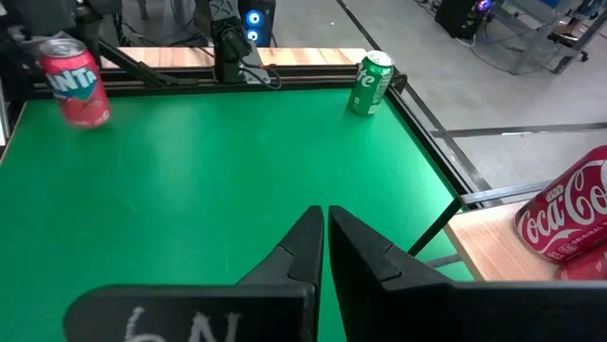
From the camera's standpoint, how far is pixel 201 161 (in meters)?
0.513

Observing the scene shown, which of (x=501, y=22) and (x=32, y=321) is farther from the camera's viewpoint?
(x=501, y=22)

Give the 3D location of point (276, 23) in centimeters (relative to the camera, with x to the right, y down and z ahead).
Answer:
(-21.8, -125.5, 267.6)

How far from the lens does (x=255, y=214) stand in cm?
46.1

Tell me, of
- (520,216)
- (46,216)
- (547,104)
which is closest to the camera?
(520,216)

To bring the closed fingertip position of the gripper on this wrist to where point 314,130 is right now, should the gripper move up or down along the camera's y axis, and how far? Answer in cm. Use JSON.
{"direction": "up", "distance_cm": 9.1}

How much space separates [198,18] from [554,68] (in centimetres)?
364.9

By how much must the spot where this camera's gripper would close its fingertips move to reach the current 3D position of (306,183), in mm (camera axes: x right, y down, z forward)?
(-2, 8, 407)

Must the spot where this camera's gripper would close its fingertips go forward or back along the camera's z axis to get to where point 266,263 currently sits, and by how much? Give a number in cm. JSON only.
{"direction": "back", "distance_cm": 4.3}

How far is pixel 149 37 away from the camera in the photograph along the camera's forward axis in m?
2.212

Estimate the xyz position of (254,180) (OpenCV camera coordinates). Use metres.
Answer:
(-0.076, 0.020, 0.503)

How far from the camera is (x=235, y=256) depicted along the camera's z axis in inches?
16.23

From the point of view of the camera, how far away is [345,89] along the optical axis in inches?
28.42

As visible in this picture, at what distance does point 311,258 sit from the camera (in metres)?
0.068

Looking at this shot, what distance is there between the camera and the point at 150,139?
1.721 feet

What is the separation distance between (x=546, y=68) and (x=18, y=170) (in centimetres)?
390.1

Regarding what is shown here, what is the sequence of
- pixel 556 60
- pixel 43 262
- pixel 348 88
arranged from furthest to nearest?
pixel 556 60
pixel 348 88
pixel 43 262

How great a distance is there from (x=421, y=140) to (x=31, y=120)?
2.335 ft

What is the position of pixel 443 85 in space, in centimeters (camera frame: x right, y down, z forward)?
(113.6, -65.3, 245.6)

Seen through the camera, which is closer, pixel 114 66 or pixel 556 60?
pixel 114 66

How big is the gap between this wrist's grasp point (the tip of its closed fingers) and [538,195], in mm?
304

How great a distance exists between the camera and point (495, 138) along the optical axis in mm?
2104

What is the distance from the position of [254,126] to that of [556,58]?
3.668 meters

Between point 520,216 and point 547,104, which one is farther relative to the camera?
point 547,104

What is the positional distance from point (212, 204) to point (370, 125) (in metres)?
0.362

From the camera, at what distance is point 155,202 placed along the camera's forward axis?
1.462 feet

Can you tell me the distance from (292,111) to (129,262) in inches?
15.63
